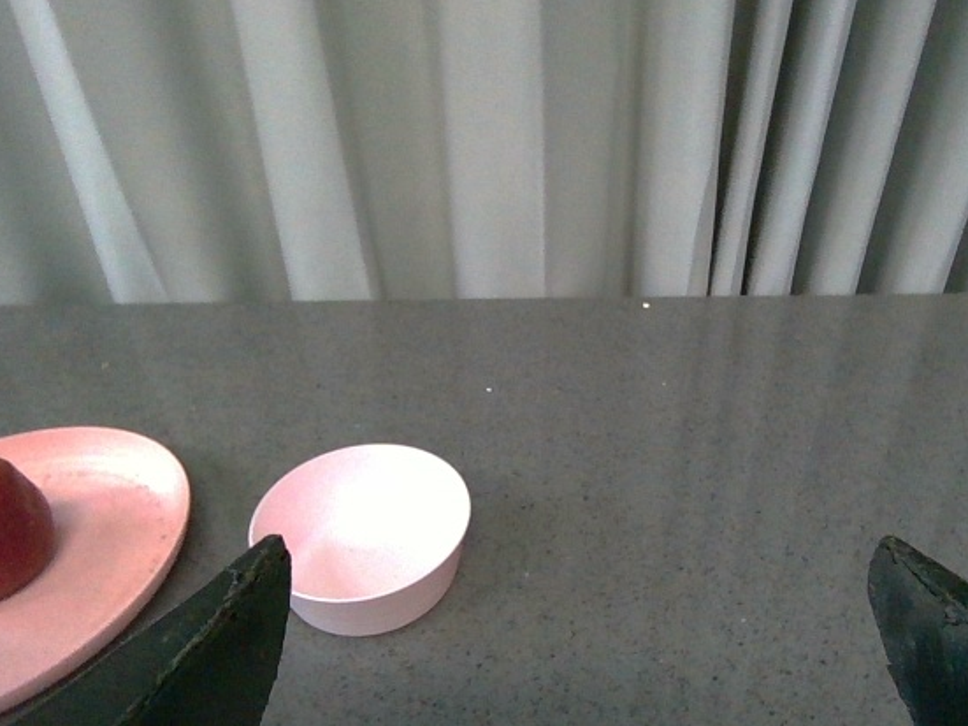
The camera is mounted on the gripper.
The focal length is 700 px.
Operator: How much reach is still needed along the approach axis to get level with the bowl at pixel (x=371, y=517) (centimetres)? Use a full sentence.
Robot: The remaining forward travel before the fingers are even with the bowl at pixel (x=371, y=517) is 27.5 centimetres.
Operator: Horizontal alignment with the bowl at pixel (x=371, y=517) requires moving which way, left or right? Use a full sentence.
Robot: With respect to the fingers, the bowl at pixel (x=371, y=517) is located on the left.
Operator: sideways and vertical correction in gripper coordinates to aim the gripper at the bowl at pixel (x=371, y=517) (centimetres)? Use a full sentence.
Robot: The in-plane displacement from the gripper axis to the bowl at pixel (x=371, y=517) amounts to 10.6 centimetres left and 22.1 centimetres down.
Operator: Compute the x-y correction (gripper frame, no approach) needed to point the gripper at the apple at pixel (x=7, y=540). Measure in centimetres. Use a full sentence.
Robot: In gripper coordinates, pointing the fingers straight at the apple at pixel (x=7, y=540) calls for a shift of 29.5 centimetres left and 19.2 centimetres down.
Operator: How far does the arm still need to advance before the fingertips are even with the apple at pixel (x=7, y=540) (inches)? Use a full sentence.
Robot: Projected onto the approach axis, the distance from the fingertips to the apple at pixel (x=7, y=540) comes to 8.6 inches.
